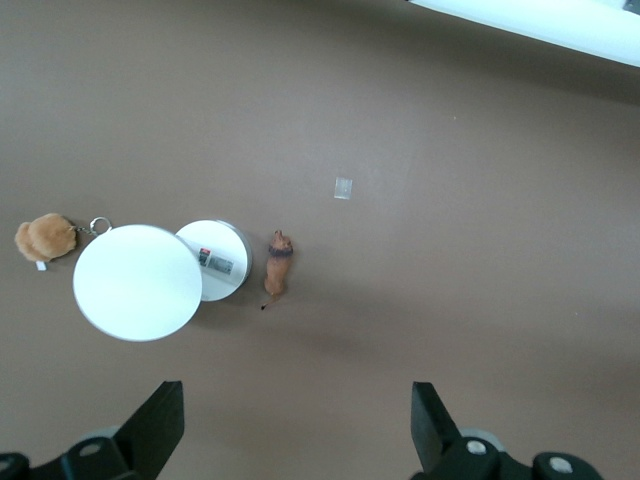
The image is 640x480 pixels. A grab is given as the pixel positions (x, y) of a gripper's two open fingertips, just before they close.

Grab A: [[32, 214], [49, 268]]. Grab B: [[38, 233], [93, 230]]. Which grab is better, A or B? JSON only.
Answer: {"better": "A", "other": "finger_hits_object"}

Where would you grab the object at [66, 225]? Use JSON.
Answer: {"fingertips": [[40, 209], [65, 265]]}

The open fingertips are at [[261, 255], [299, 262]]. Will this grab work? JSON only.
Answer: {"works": true}

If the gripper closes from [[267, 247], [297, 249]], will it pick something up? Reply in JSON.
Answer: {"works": true}

